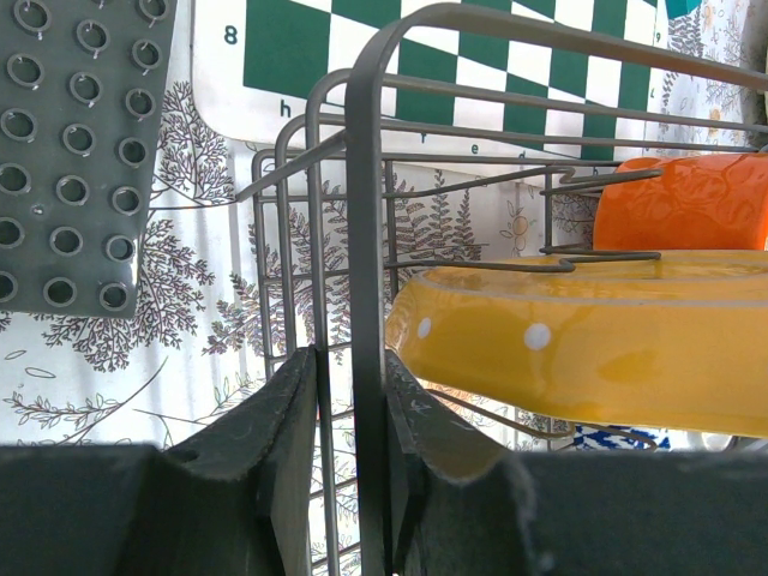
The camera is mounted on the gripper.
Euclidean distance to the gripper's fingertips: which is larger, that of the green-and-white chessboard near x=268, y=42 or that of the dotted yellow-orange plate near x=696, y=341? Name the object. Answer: The green-and-white chessboard.
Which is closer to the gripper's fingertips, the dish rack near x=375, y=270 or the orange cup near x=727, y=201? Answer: The dish rack.
